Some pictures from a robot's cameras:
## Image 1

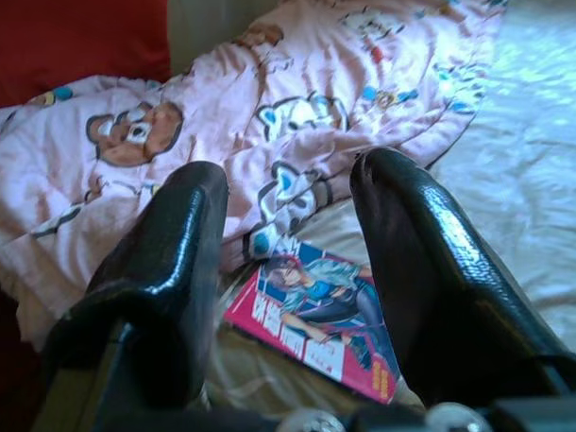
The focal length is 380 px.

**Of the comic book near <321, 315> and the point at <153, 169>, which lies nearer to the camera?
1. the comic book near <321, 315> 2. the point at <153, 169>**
1

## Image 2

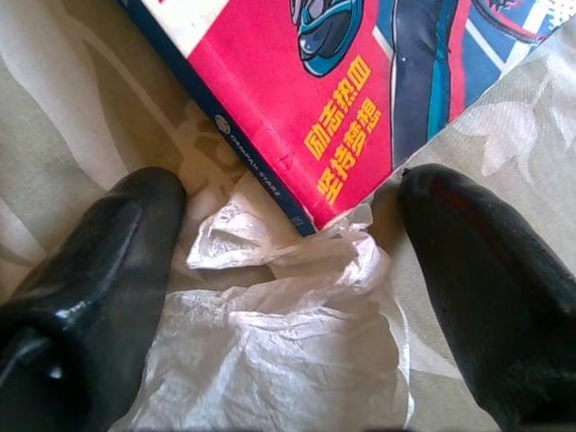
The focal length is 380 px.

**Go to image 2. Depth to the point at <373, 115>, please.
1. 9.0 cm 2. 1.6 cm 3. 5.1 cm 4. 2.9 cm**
1

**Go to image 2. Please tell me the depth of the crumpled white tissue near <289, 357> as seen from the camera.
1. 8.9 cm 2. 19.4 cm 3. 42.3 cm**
1

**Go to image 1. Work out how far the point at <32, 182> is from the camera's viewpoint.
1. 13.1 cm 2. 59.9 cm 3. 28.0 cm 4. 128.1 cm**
2

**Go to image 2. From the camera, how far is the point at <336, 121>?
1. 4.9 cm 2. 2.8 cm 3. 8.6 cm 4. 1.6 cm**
3

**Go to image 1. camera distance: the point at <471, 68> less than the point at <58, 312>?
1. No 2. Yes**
1

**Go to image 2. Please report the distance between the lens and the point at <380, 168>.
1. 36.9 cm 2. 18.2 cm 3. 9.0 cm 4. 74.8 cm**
3

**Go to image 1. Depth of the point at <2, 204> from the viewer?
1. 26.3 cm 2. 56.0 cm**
2

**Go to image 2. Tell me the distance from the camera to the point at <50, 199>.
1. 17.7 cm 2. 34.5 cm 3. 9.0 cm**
3

